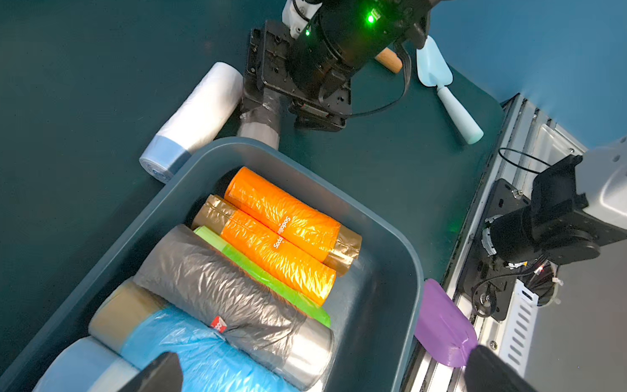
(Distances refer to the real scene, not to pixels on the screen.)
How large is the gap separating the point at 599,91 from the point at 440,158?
1.072 feet

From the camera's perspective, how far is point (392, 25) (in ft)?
0.622

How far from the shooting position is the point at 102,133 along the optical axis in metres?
0.315

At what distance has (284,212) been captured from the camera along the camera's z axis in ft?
0.961

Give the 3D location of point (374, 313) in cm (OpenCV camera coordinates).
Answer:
(6.7, 12.0, 30.8)

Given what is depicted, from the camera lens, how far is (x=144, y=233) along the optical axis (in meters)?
0.238

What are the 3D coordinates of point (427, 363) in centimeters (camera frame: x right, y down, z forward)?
(13.2, 18.1, 32.6)

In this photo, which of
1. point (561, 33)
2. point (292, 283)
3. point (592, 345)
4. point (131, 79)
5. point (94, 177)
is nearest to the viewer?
point (292, 283)

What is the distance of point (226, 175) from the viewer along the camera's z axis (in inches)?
12.46

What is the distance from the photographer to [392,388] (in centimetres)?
23.5

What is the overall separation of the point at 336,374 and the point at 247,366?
127 mm

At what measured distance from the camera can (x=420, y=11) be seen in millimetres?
178

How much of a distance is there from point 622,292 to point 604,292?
1.63 inches

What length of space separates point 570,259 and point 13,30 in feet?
2.193

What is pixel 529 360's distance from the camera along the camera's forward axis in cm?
35.8

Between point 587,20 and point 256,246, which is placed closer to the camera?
point 256,246

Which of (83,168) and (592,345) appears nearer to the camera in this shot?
(83,168)

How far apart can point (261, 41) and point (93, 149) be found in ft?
0.679

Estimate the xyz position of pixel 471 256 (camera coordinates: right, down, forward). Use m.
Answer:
(0.217, 0.078, 0.382)

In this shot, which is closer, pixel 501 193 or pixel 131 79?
pixel 131 79

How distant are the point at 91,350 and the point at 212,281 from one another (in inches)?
3.25

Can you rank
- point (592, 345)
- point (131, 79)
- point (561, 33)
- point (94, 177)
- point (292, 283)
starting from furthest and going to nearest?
point (561, 33) > point (592, 345) > point (131, 79) > point (94, 177) > point (292, 283)

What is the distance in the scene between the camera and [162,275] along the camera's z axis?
0.661ft
